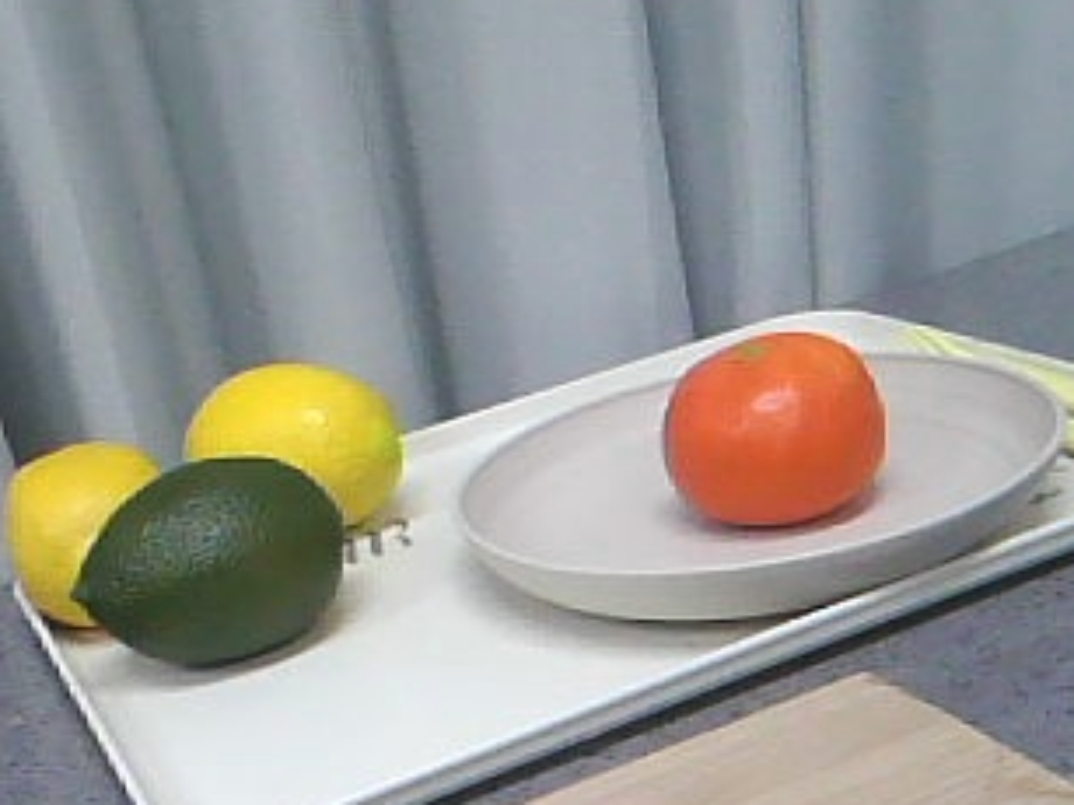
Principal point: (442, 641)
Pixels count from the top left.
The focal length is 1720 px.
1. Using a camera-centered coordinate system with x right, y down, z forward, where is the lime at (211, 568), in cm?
(-7.2, -2.2, 53.4)
